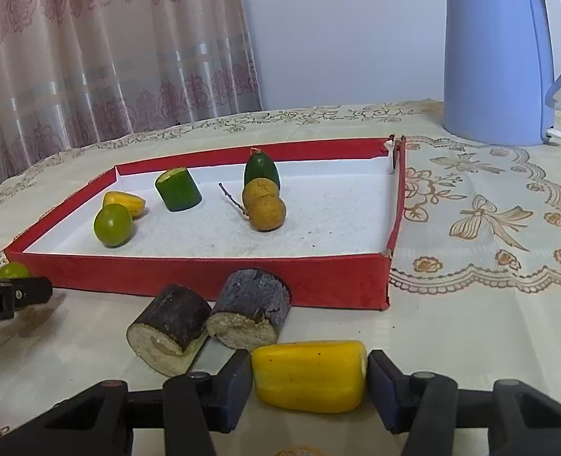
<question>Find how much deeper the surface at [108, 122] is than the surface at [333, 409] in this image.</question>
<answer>0.962 meters.</answer>
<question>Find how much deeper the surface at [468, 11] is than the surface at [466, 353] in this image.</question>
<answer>0.208 meters.</answer>
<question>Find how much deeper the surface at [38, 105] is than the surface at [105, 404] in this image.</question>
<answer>0.825 meters.</answer>
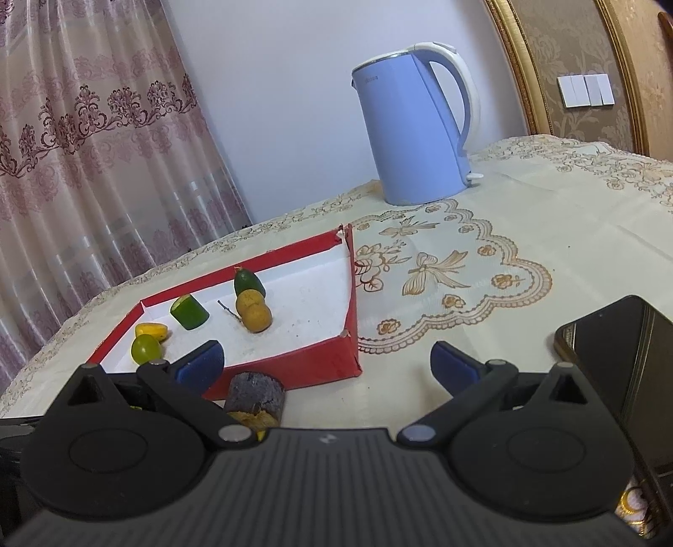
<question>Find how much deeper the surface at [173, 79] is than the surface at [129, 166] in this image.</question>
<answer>0.173 meters.</answer>
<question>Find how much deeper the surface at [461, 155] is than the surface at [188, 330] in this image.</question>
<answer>0.079 meters.</answer>
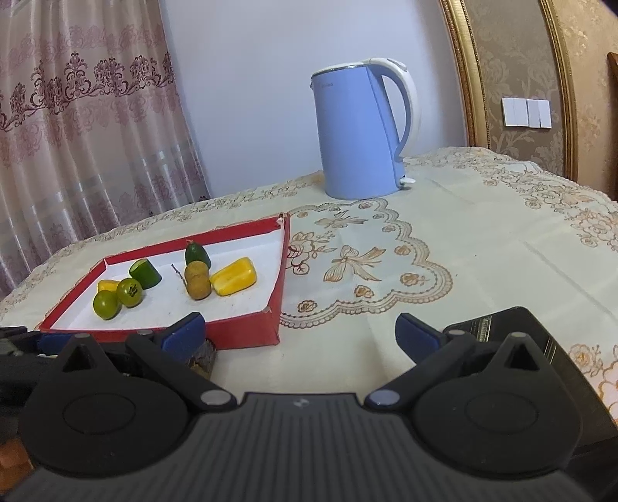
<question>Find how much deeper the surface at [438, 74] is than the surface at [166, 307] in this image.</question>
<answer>0.473 meters.</answer>
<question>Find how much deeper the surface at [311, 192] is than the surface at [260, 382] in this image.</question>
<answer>0.377 meters.</answer>
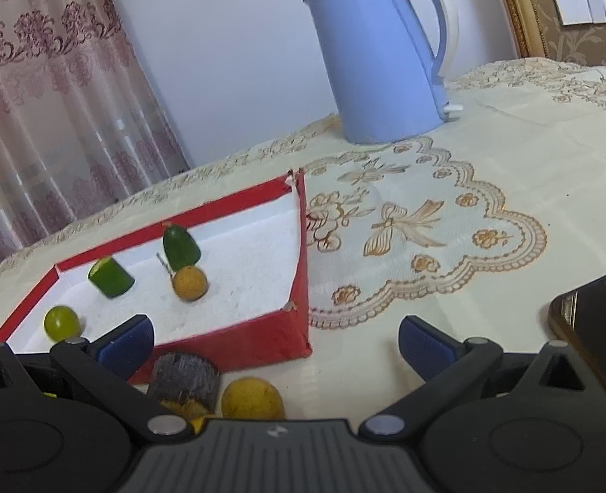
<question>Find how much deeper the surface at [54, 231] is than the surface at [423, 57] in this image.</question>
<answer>0.617 meters.</answer>
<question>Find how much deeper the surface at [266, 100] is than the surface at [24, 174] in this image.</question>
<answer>0.272 meters.</answer>
